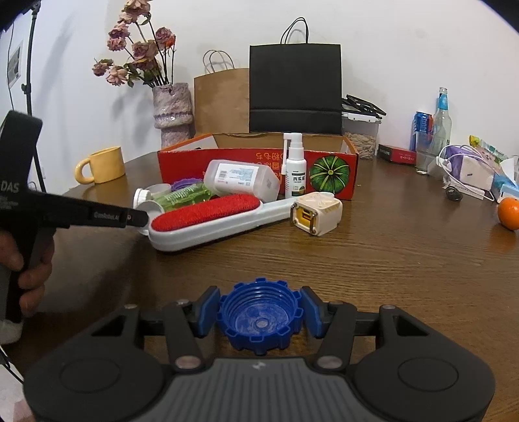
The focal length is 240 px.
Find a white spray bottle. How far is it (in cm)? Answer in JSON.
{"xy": [294, 166], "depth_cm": 30.4}
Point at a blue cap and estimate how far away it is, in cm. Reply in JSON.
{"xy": [260, 315], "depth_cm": 13.1}
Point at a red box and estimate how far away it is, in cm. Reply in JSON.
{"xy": [184, 167], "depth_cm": 37.0}
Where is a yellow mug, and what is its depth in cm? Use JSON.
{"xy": [107, 164], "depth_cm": 49.3}
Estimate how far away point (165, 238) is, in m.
0.220
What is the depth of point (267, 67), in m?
0.542
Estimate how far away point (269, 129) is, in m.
0.625
